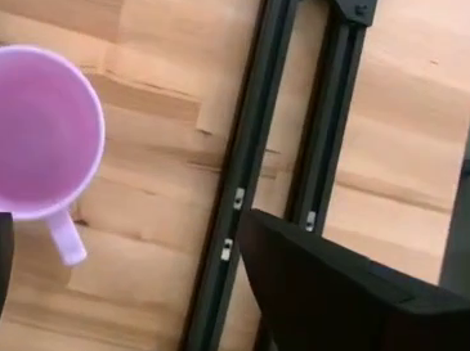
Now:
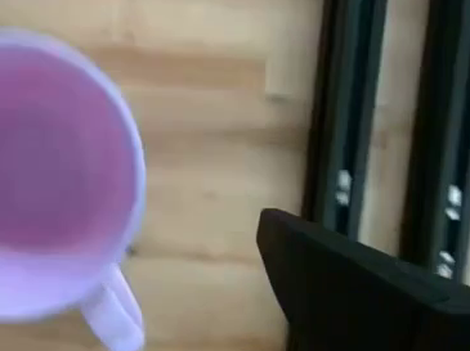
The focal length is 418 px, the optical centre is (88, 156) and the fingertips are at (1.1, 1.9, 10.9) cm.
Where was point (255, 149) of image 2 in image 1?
[185, 165]
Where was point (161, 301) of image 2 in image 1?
[100, 264]
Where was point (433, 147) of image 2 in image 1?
[302, 183]
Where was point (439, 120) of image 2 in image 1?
[308, 165]
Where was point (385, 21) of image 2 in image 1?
[279, 92]
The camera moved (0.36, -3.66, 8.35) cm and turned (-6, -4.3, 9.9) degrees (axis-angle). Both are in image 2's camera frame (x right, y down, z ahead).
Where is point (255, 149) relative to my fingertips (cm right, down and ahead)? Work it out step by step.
In image 1: (185, 165)
Lens distortion: small
Without the rotation = (185, 165) rotated by (6, 4.3, -9.9) degrees = (215, 101)
Shift in y = 101 - 149 = -48 px
Pixels from centre = 101 - 156 = -55 px
Depth = (focal length × move down - pixels from centre × move ahead) / shift = (418 × (-3.66) - (-55) × 8.35) / (-48) = (-1529.88 - (-459.25)) / (-48) = -1070.63 / (-48) = 22.3 cm
Right of the camera = (x - centre x) × depth / focal length = (255 - 88) × 22.3 / 418 = 8.9 cm
Down from the camera = (y - centre y) × depth / focal length = (149 - 156) × 22.3 / 418 = -0.4 cm
Offset = (right, down, depth) - fingertips = (8.9, -0.4, 22.3) - (1.1, 1.9, 10.9) = (7.8, -2.3, 11.4) cm
Is that point where the fingertips would close? no
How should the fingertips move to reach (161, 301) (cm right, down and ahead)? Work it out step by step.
In image 1: (100, 264)
Lens distortion: small
Without the rotation = (100, 264) rotated by (6, 4.3, -9.9) degrees = (145, 213)
Shift in y = 213 - 301 = -88 px
Pixels from centre = 213 - 156 = 57 px
Depth = (focal length × move down - pixels from centre × move ahead) / shift = (418 × (-3.66) - 57 × 8.35) / (-88) = (-1529.88 - 475.95) / (-88) = -2005.83 / (-88) = 22.8 cm
Right of the camera = (x - centre x) × depth / focal length = (161 - 88) × 22.8 / 418 = 4.0 cm
Down from the camera = (y - centre y) × depth / focal length = (301 - 156) × 22.8 / 418 = 7.9 cm
Offset = (right, down, depth) - fingertips = (4.0, 7.9, 22.8) - (1.1, 1.9, 10.9) = (2.9, 6.0, 11.9) cm
Is that point where the fingertips would close? no
